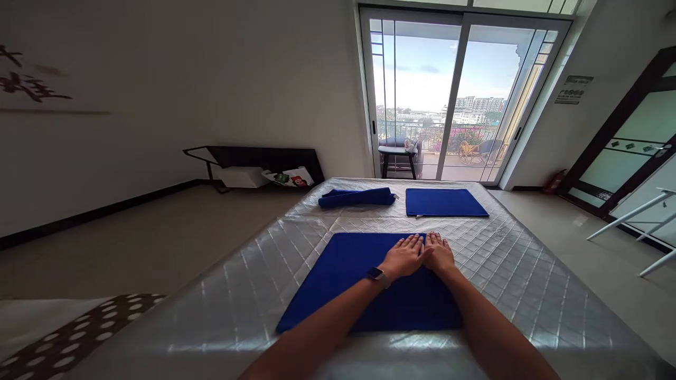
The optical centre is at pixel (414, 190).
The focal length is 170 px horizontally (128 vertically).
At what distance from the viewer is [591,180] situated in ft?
6.940

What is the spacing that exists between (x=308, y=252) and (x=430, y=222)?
399mm

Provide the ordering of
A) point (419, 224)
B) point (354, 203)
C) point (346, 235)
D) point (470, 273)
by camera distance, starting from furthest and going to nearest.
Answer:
point (354, 203), point (419, 224), point (346, 235), point (470, 273)

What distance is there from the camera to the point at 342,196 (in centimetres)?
72.4

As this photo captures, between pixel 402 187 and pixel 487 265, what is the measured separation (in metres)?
0.596

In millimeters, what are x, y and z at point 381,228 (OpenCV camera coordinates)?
(-115, 175, 591)

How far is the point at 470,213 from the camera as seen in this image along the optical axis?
0.717 metres

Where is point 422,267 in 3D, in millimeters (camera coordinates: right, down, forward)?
(21, 252, 421)

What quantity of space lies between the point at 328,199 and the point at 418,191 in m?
0.415

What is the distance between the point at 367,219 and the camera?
638 millimetres

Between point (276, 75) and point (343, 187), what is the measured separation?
77.10 inches

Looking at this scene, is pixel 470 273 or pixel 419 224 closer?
pixel 470 273

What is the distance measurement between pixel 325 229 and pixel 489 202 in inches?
28.15

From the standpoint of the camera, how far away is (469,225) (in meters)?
0.635

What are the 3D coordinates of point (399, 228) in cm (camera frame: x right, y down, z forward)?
(-5.2, 17.3, 59.4)

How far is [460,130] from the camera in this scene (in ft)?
16.835

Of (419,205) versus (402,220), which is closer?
(402,220)

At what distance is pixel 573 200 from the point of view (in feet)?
8.147

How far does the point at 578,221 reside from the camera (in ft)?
7.400

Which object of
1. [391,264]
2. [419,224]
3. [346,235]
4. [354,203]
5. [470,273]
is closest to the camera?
[391,264]

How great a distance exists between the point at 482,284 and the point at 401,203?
0.480m

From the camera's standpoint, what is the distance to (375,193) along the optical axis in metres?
0.739
